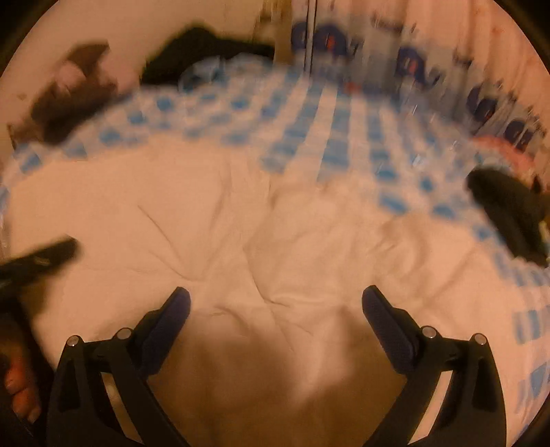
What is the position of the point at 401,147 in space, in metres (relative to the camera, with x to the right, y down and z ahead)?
(0.360, -0.239, 0.498)

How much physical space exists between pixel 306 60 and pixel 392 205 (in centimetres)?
90.7

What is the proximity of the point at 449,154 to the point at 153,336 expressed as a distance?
0.806 metres

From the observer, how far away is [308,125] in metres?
0.553

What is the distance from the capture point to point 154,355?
0.067m

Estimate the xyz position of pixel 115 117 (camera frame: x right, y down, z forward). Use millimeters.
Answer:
(-443, -314, 400)

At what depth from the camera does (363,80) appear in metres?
0.782

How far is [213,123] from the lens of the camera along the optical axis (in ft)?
1.714

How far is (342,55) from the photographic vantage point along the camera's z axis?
0.740 metres

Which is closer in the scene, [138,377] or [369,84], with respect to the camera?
[138,377]

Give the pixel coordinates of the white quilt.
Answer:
[240, 224]

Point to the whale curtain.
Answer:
[412, 62]

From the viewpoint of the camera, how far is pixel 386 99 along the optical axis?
0.682 metres

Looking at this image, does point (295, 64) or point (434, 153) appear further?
point (295, 64)

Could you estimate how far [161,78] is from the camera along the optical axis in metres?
0.575

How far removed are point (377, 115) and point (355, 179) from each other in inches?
17.80

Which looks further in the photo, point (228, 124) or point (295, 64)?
point (295, 64)

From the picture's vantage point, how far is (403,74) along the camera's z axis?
2.049 ft

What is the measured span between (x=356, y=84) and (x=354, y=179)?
818 mm
